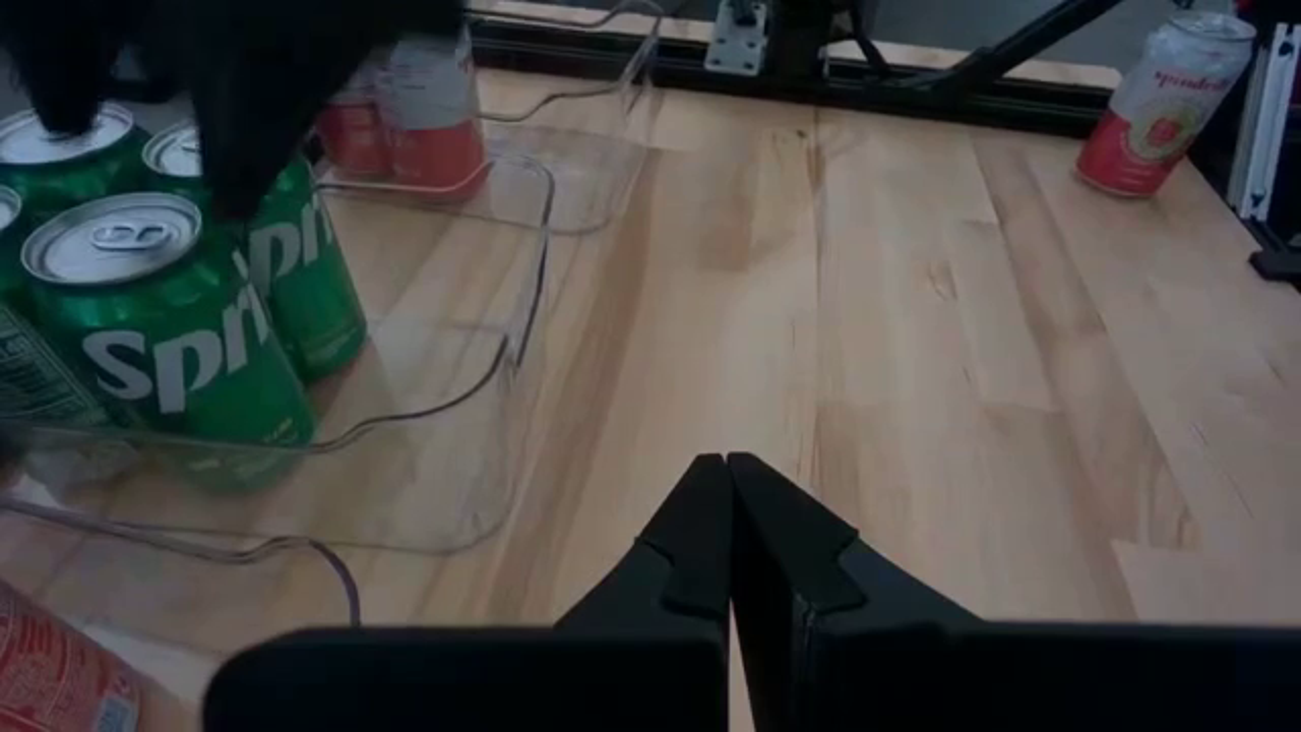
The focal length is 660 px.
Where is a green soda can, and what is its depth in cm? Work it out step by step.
Location: (147, 297)
Endpoints: (101, 200), (210, 438)
Size in pixels = sqrt((210 - 101)^2 + (438 - 200)^2) = 262 px
True size ≈ 10.0 cm
Distance from the camera = focal length * true size / size in pixels = 660 * 10.0 / 262 = 25.2 cm
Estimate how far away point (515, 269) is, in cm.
43.2
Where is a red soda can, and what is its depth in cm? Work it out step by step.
Location: (427, 78)
Endpoints: (387, 126), (475, 113)
Size in pixels = sqrt((475 - 387)^2 + (126 - 113)^2) = 89 px
True size ≈ 5.9 cm
Distance from the camera = focal length * true size / size in pixels = 660 * 5.9 / 89 = 43.8 cm
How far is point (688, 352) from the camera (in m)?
0.39
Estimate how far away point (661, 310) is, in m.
0.41
